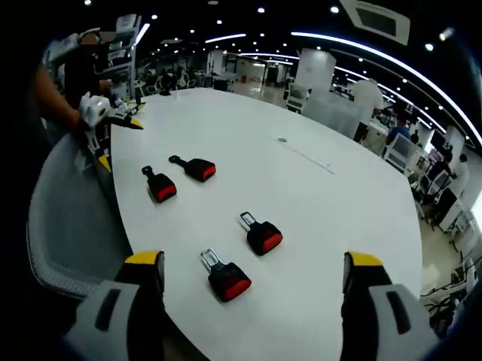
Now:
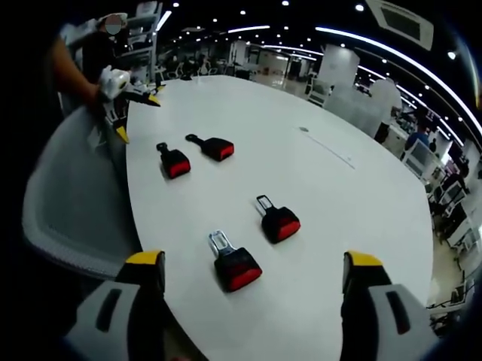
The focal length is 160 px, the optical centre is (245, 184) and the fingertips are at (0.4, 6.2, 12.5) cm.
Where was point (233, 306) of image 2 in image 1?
[229, 314]
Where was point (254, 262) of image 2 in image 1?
[243, 274]
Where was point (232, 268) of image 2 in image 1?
[224, 281]
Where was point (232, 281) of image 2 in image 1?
[225, 292]
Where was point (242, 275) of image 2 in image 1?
[234, 286]
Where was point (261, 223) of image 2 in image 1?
[246, 238]
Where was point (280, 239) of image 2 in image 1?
[265, 251]
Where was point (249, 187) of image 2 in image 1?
[233, 204]
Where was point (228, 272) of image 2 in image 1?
[221, 285]
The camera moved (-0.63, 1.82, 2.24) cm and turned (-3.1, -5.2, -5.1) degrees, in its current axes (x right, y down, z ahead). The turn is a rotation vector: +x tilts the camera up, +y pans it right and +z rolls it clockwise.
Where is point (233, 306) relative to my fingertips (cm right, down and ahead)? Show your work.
Same point in image 1: (229, 314)
Lens distortion: too large to triangulate
Estimated depth ≈ 15.8 cm
Right of the camera ≈ -1.4 cm
Down from the camera ≈ 15.4 cm
From the fingertips = (right, down, depth) - fingertips = (-1.4, 15.4, 15.8) - (0.4, 6.2, 12.5) = (-1.8, 9.2, 3.3) cm
Is that point where the fingertips would close? no
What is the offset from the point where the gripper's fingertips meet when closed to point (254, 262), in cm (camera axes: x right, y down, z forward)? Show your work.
Same point in image 1: (243, 274)
Lens distortion: too large to triangulate
Estimated depth ≈ 19.0 cm
Right of the camera ≈ 1.1 cm
Down from the camera ≈ 10.1 cm
From the fingertips = (right, down, depth) - fingertips = (1.1, 10.1, 19.0) - (0.4, 6.2, 12.5) = (0.7, 3.9, 6.5) cm
Is that point where the fingertips would close? no
